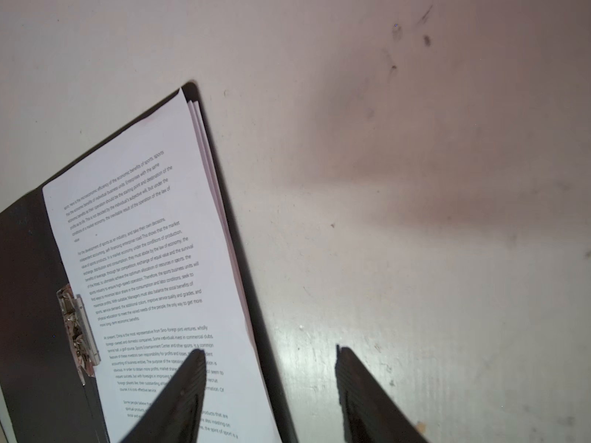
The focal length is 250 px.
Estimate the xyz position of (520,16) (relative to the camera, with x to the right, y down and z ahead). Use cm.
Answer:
(9.3, -8.1, 11.5)

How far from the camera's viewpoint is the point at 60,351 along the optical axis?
0.265 metres

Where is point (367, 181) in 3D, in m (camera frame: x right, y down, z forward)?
(0.038, -0.021, 0.142)

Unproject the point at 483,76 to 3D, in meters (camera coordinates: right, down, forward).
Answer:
(0.083, -0.061, 0.121)

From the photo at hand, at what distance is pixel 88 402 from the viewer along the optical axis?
0.259 metres

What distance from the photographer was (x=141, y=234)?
0.198m

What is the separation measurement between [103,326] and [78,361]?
2.71 inches

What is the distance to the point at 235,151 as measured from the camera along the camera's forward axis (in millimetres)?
163

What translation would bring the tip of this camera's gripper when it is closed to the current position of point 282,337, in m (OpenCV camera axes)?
(0.002, 0.025, 0.078)

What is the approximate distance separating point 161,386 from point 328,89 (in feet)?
0.865

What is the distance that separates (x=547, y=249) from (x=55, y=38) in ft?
1.250

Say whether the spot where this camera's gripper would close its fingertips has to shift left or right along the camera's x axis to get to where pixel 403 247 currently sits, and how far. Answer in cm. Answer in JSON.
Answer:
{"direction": "right", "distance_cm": 6.9}

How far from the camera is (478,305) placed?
0.134 metres

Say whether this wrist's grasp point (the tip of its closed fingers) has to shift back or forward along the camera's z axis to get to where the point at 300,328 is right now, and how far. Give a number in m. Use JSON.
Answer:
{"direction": "forward", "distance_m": 0.073}

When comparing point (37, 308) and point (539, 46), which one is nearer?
point (539, 46)

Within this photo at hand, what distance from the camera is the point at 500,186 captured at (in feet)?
0.410

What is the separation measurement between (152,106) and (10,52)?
0.213 metres

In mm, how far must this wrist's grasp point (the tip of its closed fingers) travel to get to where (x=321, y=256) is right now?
73

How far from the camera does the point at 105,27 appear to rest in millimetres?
183

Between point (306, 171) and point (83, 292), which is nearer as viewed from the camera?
point (306, 171)

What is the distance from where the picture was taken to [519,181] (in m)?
0.123

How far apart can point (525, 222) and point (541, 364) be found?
64 mm

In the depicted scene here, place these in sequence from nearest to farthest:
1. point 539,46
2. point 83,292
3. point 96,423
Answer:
point 539,46 → point 83,292 → point 96,423

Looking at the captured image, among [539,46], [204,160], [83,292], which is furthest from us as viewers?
[83,292]

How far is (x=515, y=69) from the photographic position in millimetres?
118

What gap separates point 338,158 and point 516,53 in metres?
0.082

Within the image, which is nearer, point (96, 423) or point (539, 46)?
point (539, 46)
